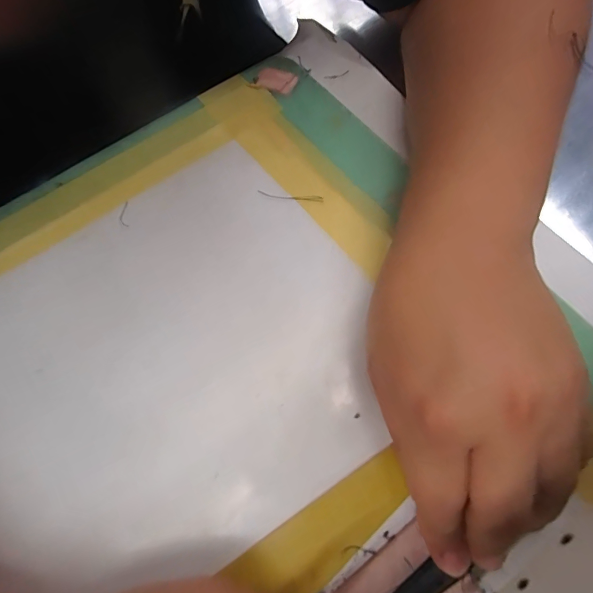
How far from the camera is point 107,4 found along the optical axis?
409 millimetres

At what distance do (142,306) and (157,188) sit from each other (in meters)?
0.09

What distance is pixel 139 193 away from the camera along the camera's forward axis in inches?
10.06

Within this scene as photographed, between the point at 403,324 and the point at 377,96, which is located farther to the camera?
the point at 377,96

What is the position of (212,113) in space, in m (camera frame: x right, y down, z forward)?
(-0.065, -0.142, 0.279)

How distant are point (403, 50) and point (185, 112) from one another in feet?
0.57

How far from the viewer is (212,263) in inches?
9.60

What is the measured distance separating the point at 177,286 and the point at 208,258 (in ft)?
0.09

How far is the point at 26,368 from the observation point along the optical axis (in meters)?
0.22

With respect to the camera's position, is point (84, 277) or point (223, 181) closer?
point (84, 277)

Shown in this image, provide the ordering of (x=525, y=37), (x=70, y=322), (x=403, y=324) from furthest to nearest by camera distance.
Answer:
(x=70, y=322), (x=525, y=37), (x=403, y=324)

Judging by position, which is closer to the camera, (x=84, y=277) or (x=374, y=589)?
(x=374, y=589)

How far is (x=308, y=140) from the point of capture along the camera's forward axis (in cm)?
26.4

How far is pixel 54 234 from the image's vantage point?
0.812 feet

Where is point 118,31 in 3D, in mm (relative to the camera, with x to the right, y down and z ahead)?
(-207, -309, 419)

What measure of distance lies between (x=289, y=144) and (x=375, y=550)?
255mm

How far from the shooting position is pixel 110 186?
0.26m

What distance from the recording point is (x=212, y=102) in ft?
0.93

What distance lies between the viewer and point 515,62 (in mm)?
189

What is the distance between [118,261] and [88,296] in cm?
2.9

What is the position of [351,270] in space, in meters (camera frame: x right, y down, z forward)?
(0.035, -0.017, 0.228)

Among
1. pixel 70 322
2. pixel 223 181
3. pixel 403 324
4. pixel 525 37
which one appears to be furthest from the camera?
pixel 223 181

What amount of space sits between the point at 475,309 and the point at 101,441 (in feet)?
0.66
